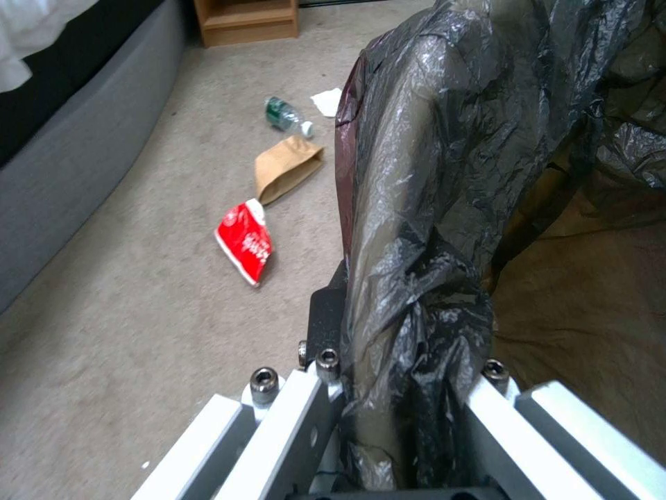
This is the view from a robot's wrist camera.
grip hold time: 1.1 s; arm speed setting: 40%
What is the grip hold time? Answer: 1.1 s
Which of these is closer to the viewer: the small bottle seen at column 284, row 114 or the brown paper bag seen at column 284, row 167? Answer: The brown paper bag
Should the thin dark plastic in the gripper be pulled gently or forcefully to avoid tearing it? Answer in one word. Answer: Gently
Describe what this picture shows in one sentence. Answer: A gripper holds the edge of a dark plastic bag or liner above a carpeted floor where a bottle, a brown paper bag, a red and white wrapper and a white scrap are lying.
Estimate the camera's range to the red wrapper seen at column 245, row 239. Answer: 669 mm
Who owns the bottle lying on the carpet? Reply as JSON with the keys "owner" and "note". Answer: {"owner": null, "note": "The photo can't show who owns the bottle."}
